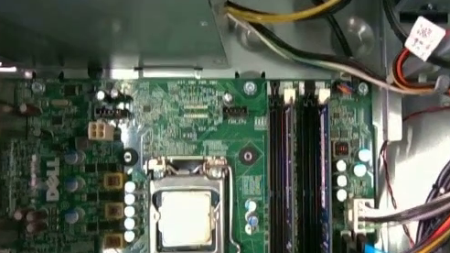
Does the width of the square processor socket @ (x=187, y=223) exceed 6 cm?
No
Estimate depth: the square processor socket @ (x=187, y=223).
About 22.2 cm
